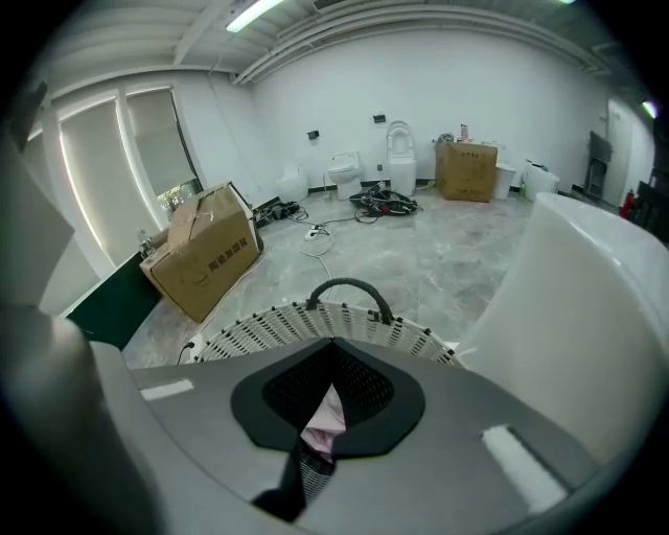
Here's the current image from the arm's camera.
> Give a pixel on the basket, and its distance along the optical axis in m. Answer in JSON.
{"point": [314, 319], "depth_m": 0.27}
